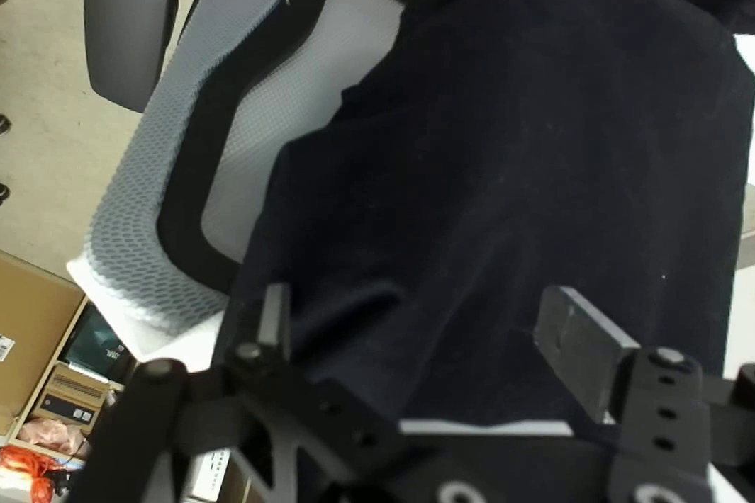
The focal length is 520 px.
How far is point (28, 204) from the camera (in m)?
2.349
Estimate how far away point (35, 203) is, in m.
2.326
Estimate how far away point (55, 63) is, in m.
1.631
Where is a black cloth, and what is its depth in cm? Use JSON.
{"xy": [522, 164], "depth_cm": 17.2}
